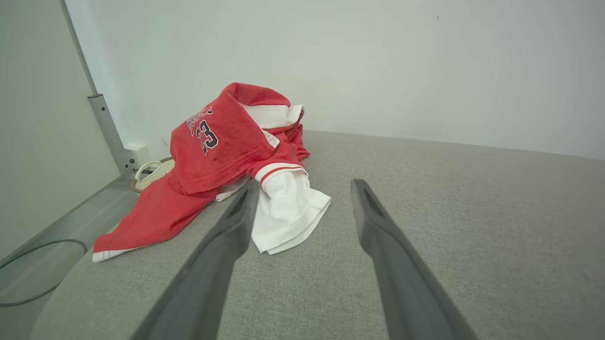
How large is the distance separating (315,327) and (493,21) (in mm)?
672

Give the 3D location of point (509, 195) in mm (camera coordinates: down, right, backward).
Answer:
(20, 251, -265)

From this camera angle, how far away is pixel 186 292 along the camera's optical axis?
0.06 m

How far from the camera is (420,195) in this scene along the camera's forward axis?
27.0cm

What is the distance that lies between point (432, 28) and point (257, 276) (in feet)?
2.01

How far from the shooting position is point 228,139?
24.8 centimetres

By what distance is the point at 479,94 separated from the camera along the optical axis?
52.7 cm

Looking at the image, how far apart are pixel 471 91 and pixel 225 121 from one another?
586 mm

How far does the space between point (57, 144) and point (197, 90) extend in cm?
39.4

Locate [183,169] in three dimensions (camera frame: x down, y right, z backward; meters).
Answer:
(-0.012, -0.140, -0.269)

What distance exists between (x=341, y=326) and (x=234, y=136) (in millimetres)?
203

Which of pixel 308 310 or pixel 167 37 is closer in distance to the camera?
pixel 308 310

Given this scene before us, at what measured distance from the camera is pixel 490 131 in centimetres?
55.5

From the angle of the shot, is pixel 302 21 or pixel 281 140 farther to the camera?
pixel 302 21

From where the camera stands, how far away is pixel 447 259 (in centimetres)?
19.9

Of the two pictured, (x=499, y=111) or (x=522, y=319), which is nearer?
(x=522, y=319)

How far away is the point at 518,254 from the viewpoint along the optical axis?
197 millimetres

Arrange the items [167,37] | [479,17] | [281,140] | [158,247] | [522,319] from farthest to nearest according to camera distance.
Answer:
[167,37] → [479,17] → [281,140] → [158,247] → [522,319]

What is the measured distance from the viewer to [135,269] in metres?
0.21

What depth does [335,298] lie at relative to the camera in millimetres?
179

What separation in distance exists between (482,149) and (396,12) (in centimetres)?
35.7

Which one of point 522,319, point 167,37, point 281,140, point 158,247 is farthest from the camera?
point 167,37

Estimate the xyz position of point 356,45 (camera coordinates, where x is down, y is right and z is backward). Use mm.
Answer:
(-324, 132, -544)
